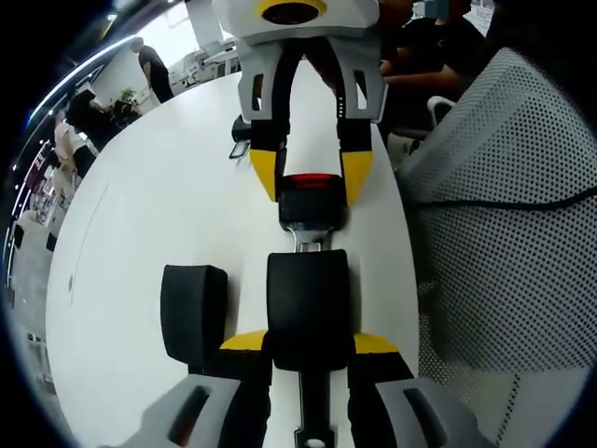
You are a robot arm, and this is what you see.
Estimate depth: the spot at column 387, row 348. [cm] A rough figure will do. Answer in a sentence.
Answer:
Seen from the camera, the spot at column 387, row 348 lies at a depth of 8 cm.
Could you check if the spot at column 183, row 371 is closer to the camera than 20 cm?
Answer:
Yes.
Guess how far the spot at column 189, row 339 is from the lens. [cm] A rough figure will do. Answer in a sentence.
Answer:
The estimated depth of the spot at column 189, row 339 from the camera is 10 cm.
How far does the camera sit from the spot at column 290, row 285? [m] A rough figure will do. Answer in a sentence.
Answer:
The range from the camera to the spot at column 290, row 285 is 0.11 m.
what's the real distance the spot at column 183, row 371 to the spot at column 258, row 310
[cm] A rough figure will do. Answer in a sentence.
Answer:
The spot at column 183, row 371 and the spot at column 258, row 310 sit about 10 cm from each other.
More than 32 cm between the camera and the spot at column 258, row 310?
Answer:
No.
